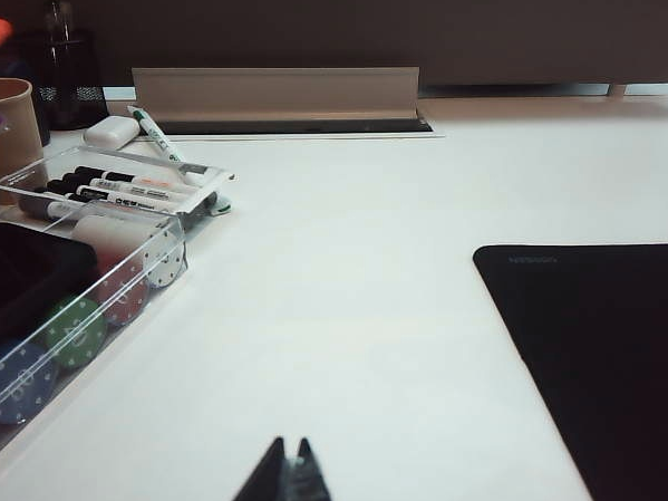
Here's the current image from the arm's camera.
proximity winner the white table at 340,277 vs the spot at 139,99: the white table at 340,277
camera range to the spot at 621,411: 26.7 centimetres
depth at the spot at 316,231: 42.4 centimetres
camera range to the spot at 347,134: 61.8 centimetres
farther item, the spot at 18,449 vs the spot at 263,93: the spot at 263,93
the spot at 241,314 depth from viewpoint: 33.5 centimetres
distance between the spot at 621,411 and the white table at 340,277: 19.1 centimetres
